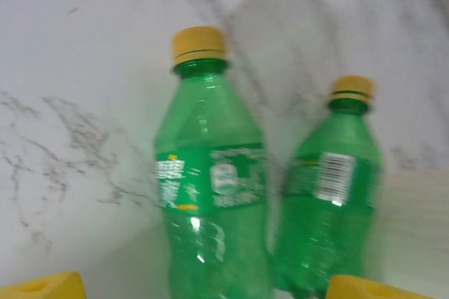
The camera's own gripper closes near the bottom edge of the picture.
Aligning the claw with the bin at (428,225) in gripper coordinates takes 15 cm right and 5 cm down.
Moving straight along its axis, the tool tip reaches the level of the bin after 10 cm.
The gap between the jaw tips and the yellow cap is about 12 cm.
